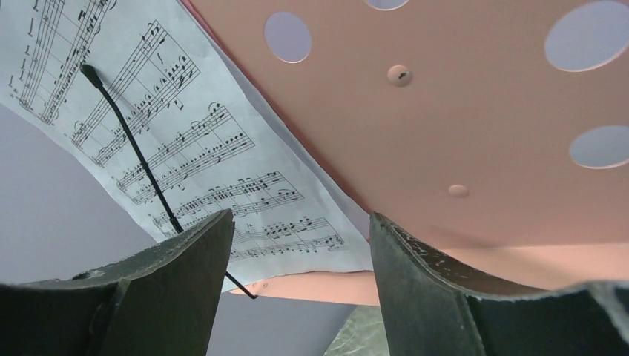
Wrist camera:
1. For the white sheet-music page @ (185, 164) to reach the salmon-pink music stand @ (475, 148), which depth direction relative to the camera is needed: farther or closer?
Closer.
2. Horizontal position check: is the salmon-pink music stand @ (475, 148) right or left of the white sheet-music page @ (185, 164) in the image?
Right.
